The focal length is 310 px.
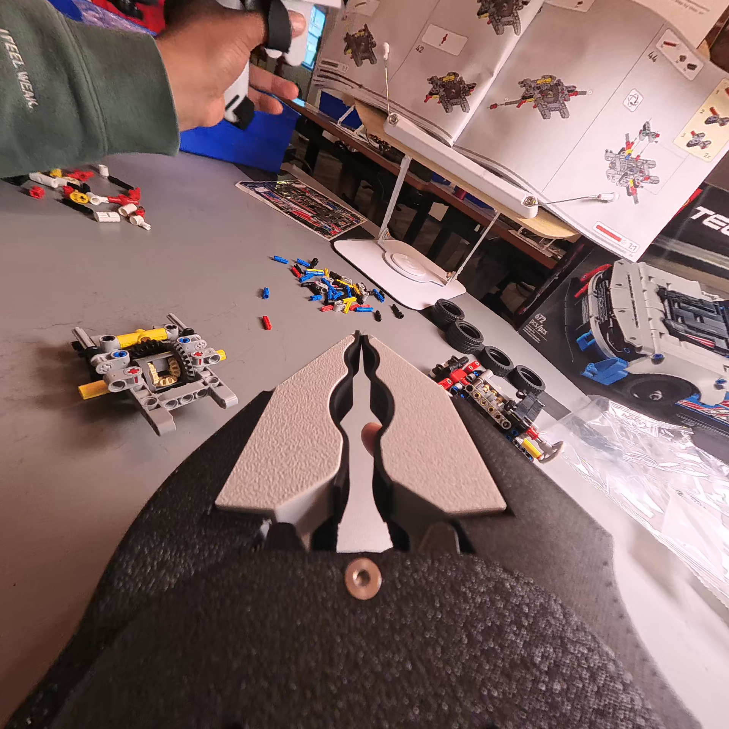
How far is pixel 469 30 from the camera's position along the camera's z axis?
1.110 feet

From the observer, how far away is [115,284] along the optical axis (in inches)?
8.90

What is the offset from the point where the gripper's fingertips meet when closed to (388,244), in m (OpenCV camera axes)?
(0.042, -0.199, 0.391)

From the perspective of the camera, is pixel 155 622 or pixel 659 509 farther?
pixel 659 509

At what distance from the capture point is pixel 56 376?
0.164 meters

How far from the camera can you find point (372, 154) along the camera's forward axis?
164.7cm

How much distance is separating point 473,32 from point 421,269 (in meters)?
0.267

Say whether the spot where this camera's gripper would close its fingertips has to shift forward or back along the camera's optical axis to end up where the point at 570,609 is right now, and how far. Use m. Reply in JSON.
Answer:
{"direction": "back", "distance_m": 0.104}

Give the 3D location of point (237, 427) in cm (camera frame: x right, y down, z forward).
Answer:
(-3.4, 1.7, 8.3)

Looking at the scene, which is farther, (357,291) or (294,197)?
(294,197)

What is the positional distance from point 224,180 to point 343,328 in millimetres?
334

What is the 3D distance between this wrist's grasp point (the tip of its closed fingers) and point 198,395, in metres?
0.100

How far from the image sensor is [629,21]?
30.9cm

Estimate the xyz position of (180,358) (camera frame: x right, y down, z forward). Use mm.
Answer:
(-105, -4, 173)

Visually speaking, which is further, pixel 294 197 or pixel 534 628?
pixel 294 197

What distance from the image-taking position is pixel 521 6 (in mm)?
318

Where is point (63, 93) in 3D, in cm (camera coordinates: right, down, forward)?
(-19.9, -17.8, 20.2)

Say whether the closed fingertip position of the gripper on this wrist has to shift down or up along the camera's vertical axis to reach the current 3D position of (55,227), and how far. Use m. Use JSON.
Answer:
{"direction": "up", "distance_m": 0.094}

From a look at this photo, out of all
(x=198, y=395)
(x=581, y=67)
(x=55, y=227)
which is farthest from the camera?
(x=581, y=67)

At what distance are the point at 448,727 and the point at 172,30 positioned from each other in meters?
0.395

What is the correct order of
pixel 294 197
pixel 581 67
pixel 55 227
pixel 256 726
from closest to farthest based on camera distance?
pixel 256 726, pixel 55 227, pixel 581 67, pixel 294 197

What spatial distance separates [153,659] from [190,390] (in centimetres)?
14.3

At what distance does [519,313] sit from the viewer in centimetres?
54.3

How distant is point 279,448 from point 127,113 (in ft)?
0.973

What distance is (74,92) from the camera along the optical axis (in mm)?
203

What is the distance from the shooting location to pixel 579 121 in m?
0.328

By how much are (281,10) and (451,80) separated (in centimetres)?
19.1
